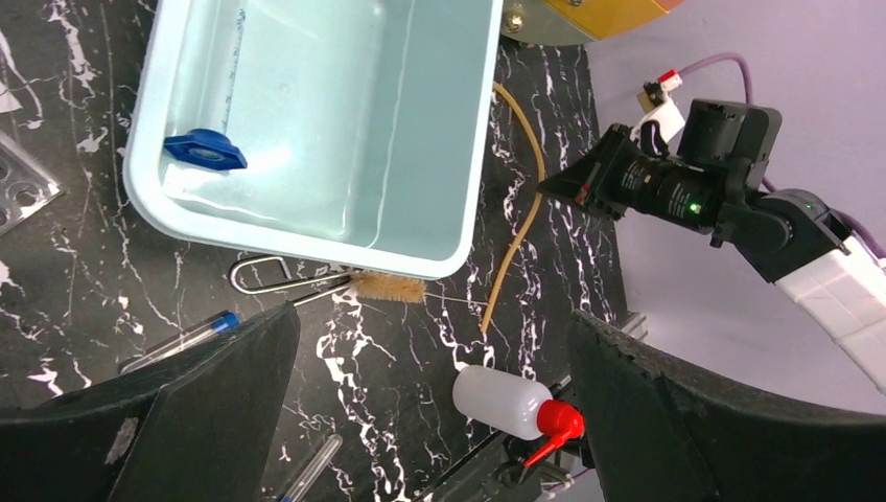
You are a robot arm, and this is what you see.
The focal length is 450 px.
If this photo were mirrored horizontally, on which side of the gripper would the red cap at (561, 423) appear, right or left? Left
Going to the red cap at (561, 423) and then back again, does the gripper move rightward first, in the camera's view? Yes
